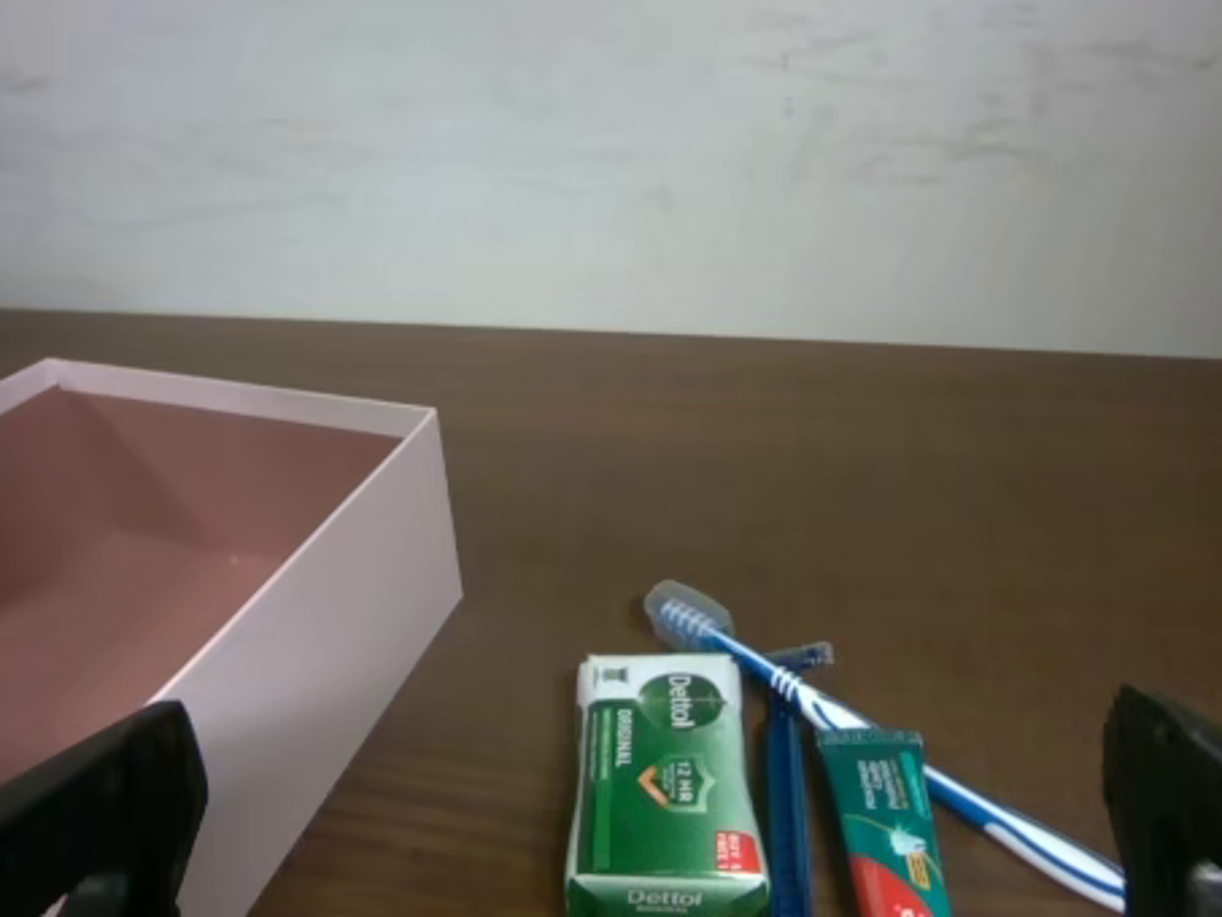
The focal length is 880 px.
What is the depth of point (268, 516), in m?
0.388
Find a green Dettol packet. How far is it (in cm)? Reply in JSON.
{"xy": [667, 859], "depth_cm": 23.7}
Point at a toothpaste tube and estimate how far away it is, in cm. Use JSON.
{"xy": [872, 756], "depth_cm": 28.0}
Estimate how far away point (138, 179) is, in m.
0.632
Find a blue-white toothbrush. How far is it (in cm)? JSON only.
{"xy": [691, 621], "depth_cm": 33.3}
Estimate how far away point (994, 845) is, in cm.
27.0
